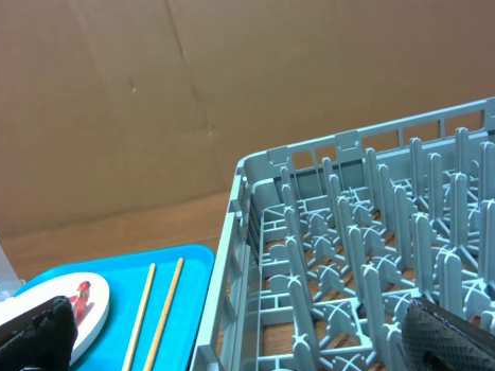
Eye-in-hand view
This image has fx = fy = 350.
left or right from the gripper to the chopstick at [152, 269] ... left
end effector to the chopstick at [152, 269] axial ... 302 mm
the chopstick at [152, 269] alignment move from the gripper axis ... left by 117 mm and down by 218 mm
